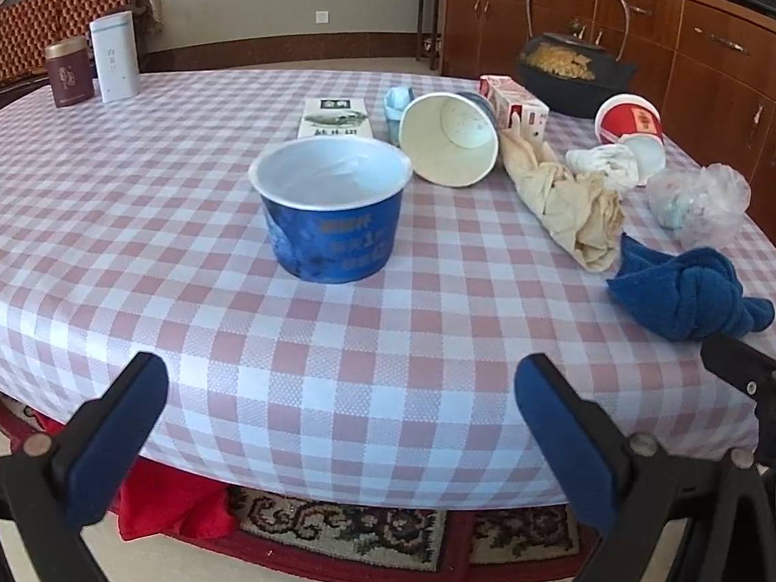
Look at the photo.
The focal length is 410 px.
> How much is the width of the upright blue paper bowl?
65mm
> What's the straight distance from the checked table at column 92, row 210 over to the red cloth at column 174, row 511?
330mm
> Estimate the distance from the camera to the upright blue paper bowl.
181mm
